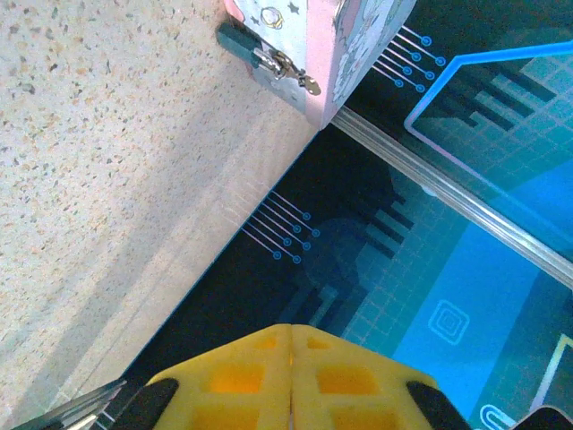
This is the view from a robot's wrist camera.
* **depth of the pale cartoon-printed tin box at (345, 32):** 0.16 m
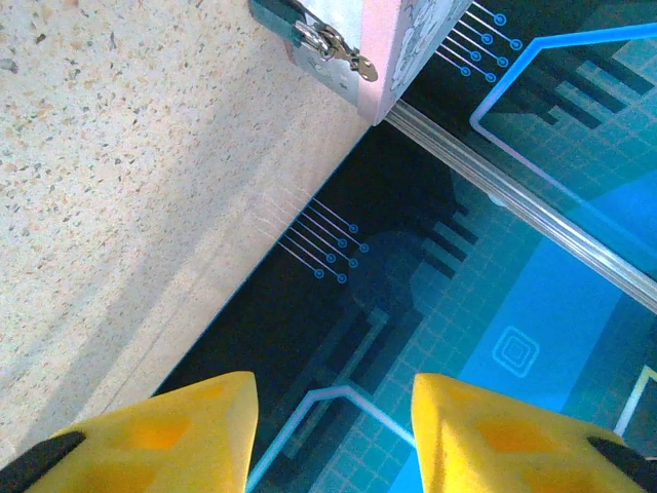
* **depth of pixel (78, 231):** 0.19 m
